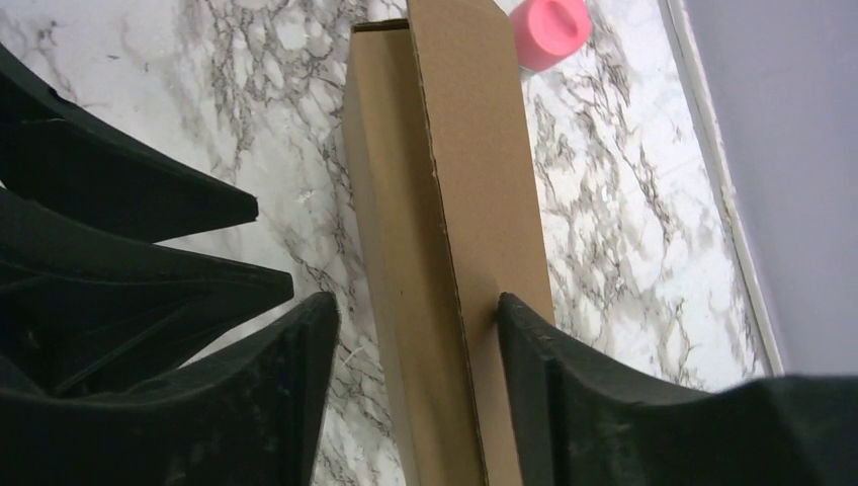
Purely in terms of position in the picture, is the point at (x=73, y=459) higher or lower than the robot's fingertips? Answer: lower
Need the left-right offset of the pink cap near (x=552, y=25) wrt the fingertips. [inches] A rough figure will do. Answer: 3 inches right
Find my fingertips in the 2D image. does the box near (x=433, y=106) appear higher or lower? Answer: higher
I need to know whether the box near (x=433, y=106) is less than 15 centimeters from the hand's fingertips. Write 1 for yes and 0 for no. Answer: 1
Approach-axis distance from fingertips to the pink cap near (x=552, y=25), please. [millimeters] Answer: 173 millimeters
